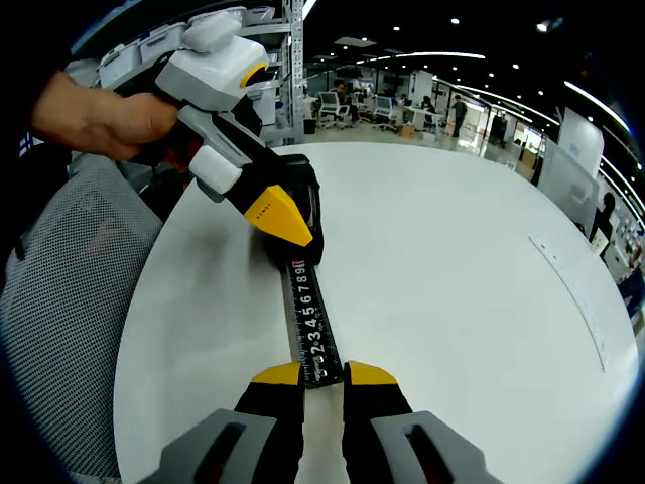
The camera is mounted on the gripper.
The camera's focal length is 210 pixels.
1. Is the tape measure seen at <314, 338>'s width bigger than 10 mm?
Yes.
